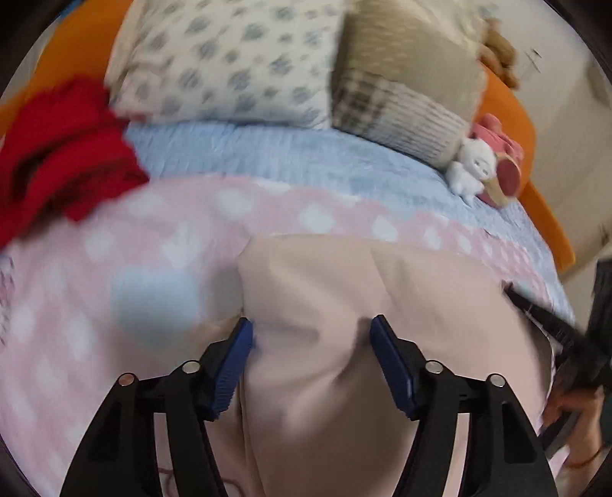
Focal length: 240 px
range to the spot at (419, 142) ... 17 in
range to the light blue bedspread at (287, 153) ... 13 in
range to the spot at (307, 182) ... 12 in
